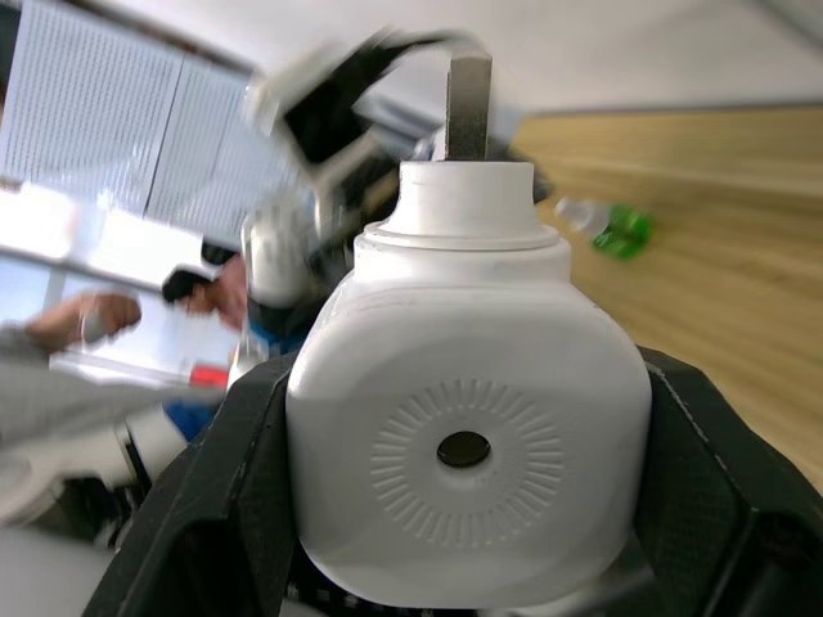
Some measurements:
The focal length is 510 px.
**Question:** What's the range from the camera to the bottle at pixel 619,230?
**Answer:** 0.384 m

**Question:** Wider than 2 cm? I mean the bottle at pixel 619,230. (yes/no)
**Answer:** Yes

